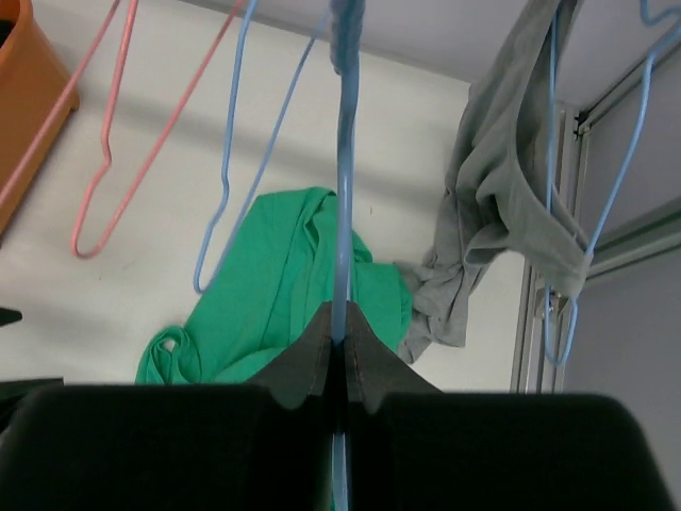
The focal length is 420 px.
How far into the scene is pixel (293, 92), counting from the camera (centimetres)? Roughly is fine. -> Pixel (293, 92) sits about 69 centimetres away.
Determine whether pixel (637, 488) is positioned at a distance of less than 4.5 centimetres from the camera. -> Yes.
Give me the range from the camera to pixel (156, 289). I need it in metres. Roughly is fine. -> 0.58 metres, roughly.
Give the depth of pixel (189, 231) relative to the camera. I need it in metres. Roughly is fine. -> I'd say 0.61 metres.
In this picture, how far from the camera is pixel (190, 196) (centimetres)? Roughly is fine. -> About 62 centimetres from the camera.
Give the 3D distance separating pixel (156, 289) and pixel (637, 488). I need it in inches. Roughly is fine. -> Around 24 inches, point to point.
